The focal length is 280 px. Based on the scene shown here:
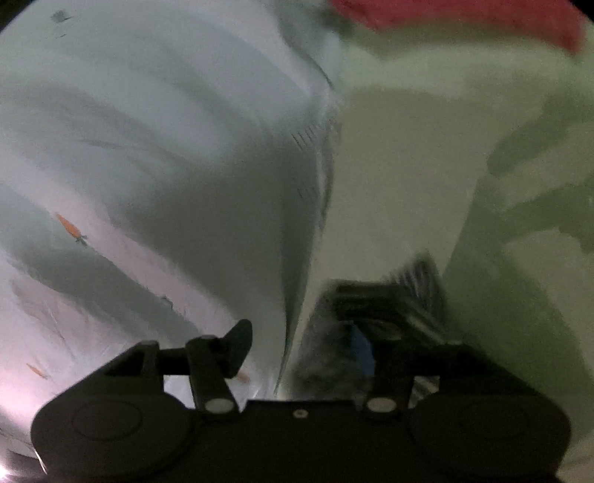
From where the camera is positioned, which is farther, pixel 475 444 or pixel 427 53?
pixel 427 53

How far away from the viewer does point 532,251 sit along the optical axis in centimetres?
13.2

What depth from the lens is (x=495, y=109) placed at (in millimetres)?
140

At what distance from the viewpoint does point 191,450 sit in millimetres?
42

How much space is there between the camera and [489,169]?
0.157 metres

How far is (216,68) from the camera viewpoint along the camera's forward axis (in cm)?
25.0

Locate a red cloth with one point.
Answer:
(463,14)

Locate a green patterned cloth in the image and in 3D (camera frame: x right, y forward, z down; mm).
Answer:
(538,185), at (146, 123, -46)

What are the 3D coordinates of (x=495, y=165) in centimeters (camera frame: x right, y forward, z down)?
(13.3, 15.2, -6.5)

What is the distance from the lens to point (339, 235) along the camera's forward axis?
0.359m

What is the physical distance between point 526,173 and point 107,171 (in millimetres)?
394

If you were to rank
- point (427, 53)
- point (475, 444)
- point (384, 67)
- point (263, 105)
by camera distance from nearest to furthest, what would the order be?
point (475, 444)
point (427, 53)
point (384, 67)
point (263, 105)

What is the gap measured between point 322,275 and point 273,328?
0.586ft

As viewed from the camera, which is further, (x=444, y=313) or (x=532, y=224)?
(x=444, y=313)

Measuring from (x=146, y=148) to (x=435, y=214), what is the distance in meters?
0.308

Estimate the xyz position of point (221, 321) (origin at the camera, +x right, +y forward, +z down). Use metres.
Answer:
(-0.137, 0.443, 0.103)

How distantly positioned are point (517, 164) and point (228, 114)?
299 mm

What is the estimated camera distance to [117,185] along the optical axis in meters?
0.267

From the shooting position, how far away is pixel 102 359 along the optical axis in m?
0.412
